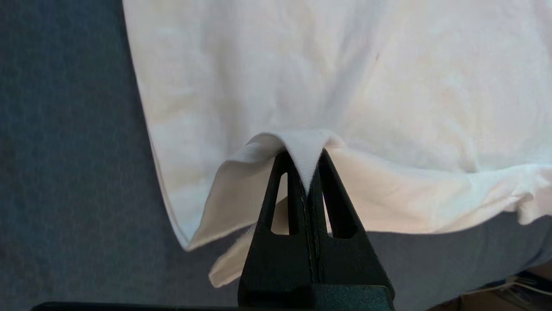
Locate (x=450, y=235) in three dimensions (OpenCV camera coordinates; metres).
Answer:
(0.192, 0.084, 0.307)

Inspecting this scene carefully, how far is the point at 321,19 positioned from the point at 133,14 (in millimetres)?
117

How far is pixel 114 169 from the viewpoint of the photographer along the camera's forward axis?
0.15 metres

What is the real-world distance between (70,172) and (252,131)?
0.10 metres

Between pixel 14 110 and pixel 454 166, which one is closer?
pixel 14 110

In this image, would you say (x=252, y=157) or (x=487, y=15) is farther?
(x=487, y=15)

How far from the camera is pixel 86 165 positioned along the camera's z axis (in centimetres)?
14.6

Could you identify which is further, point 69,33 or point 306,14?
point 306,14

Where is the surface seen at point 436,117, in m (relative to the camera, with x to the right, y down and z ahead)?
(0.151, -0.039, 0.263)

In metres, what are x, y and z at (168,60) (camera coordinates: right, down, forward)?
(-0.058, -0.054, 0.153)

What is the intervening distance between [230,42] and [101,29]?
0.216ft

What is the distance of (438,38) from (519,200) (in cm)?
22.7

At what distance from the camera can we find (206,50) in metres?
0.16

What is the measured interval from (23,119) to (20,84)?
1.6 centimetres

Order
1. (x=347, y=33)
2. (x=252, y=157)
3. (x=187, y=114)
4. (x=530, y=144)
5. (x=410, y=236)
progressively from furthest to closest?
(x=530, y=144) > (x=410, y=236) > (x=347, y=33) > (x=187, y=114) > (x=252, y=157)

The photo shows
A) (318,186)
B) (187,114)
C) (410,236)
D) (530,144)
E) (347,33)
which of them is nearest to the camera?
(318,186)

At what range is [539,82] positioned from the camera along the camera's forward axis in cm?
34.2

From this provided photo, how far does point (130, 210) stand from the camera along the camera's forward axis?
0.16m

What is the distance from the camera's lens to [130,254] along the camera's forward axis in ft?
0.53

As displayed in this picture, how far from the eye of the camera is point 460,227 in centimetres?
29.7

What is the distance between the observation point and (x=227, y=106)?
0.17 metres

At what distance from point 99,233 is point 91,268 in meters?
0.02

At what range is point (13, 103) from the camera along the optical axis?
0.431ft
